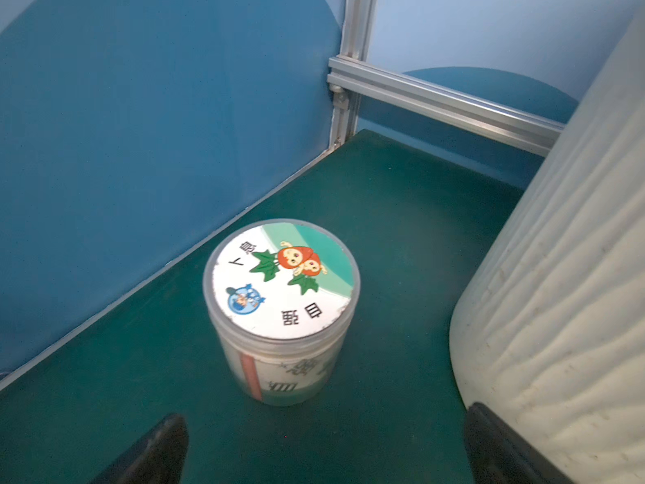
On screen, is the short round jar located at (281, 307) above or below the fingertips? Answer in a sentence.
The short round jar located at (281, 307) appears above the fingertips in the image.

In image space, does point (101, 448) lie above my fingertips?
No.

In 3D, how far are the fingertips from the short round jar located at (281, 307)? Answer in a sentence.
The distance separating the short round jar located at (281, 307) from the fingertips is 52 millimetres.

